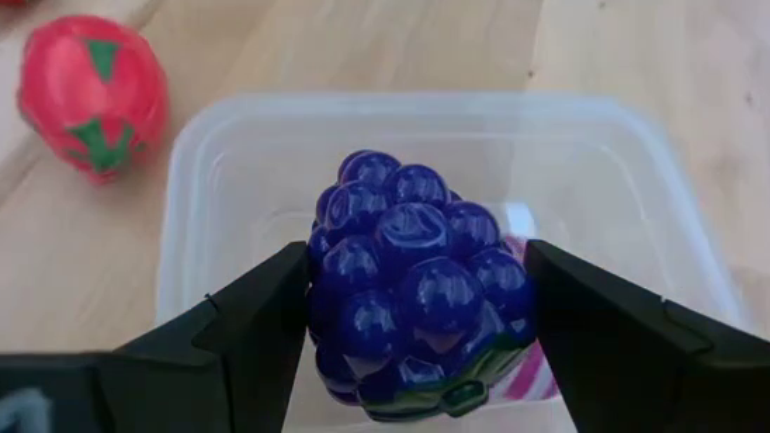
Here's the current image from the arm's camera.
Let me know whether the big strawberry exceeds 3 in in width. (Y/N) N
farther from camera: the tupperware or the grapes? the tupperware
